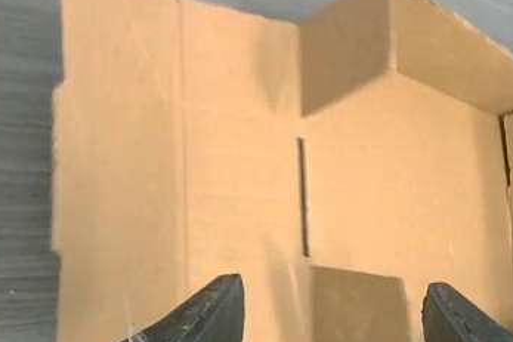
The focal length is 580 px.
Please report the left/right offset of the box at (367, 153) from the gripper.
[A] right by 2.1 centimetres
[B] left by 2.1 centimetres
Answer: A
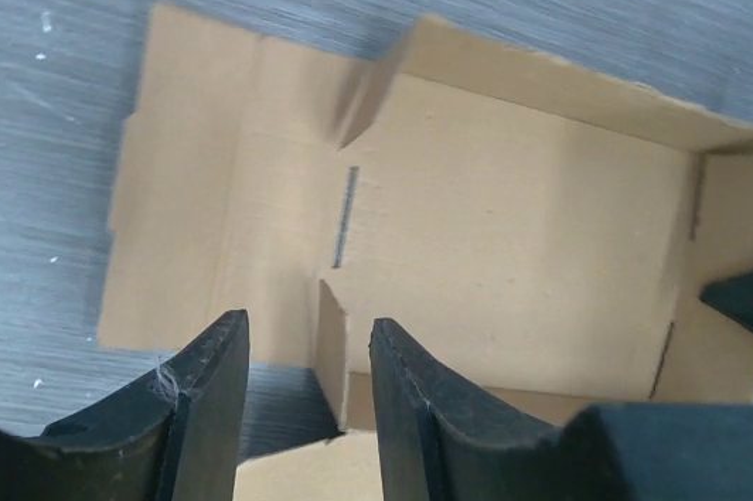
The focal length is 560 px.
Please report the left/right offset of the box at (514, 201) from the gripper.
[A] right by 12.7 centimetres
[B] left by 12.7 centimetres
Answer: A
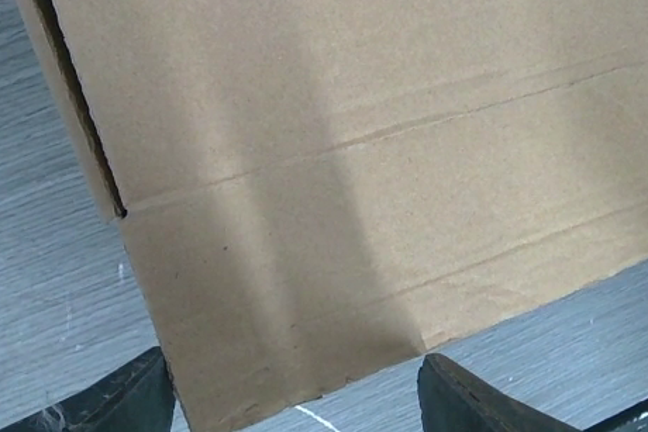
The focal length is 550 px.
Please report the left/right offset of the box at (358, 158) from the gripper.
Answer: Right by 1.7 centimetres.
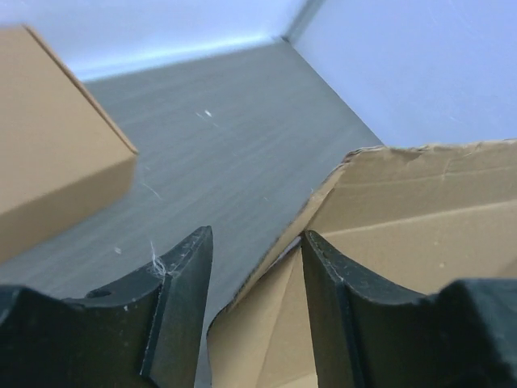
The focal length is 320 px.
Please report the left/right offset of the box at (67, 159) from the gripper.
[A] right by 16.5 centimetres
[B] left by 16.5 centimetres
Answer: B
